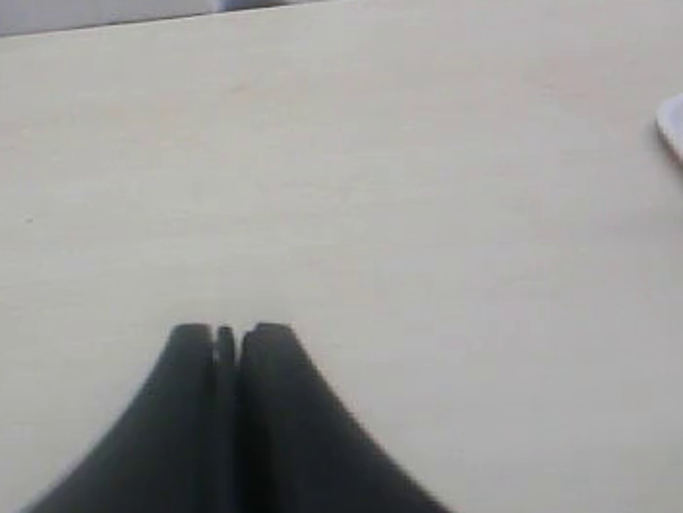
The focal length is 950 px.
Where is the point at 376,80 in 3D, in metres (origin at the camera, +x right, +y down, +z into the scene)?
(0.021, -0.106, 0.570)

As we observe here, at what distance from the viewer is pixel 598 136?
515 millimetres

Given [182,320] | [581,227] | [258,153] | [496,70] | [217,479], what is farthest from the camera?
[496,70]

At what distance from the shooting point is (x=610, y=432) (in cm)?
35.8

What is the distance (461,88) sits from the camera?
0.56 meters

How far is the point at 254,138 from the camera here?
522 mm

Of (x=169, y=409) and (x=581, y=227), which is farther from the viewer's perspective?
(x=581, y=227)

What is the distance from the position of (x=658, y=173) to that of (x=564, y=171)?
0.145 ft

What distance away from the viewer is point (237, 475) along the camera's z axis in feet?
0.35

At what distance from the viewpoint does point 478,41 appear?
609 mm

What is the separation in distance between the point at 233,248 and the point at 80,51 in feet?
0.82

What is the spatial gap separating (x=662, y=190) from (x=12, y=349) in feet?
1.01

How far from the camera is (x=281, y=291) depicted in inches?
16.51

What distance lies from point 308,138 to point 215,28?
0.16 metres

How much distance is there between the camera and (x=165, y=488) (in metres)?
0.08

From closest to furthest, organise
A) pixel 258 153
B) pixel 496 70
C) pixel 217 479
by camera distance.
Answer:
pixel 217 479 → pixel 258 153 → pixel 496 70

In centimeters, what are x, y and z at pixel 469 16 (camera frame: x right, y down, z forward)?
(8.5, -16.0, 63.8)

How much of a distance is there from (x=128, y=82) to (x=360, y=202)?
197mm

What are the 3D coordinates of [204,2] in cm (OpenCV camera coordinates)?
(-9.5, -17.7, 64.8)

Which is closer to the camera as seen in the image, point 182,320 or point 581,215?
point 182,320

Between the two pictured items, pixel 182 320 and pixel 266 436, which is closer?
pixel 266 436

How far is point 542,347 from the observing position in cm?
39.1

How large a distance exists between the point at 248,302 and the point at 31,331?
0.308 feet
